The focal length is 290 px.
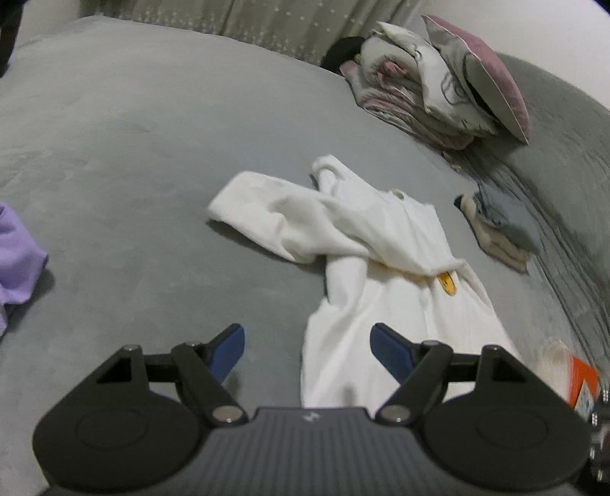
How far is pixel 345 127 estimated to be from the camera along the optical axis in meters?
0.628

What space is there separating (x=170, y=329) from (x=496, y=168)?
1.111 meters

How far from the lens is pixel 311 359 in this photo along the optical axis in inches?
8.02

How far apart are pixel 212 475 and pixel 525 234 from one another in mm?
686

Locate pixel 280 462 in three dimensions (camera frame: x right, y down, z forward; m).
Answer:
(-0.006, 0.038, 0.044)

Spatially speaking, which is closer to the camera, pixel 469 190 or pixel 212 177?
pixel 212 177

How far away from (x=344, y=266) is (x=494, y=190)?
20.43 inches

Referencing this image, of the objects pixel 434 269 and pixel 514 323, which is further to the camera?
pixel 514 323

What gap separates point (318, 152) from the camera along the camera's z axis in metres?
0.460

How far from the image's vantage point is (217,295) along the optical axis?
0.689ft

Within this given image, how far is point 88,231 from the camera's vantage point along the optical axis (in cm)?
18.6

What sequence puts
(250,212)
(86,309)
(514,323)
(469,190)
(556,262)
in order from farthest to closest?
(469,190)
(556,262)
(514,323)
(250,212)
(86,309)

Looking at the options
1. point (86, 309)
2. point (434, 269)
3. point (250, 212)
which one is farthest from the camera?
point (434, 269)

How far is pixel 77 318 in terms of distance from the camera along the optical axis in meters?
0.143

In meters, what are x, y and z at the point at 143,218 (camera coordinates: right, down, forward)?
(-0.151, -0.040, 0.222)

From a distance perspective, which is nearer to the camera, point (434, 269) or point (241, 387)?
point (241, 387)

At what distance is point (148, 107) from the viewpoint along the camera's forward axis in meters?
0.346

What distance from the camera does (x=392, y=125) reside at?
0.902m

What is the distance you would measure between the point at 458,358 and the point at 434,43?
1.328m

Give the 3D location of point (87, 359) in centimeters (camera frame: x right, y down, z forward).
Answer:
(-14.3, 6.2, 13.2)

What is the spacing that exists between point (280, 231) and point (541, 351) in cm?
52.8

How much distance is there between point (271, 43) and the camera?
5.826 feet

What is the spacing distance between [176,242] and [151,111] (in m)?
0.277
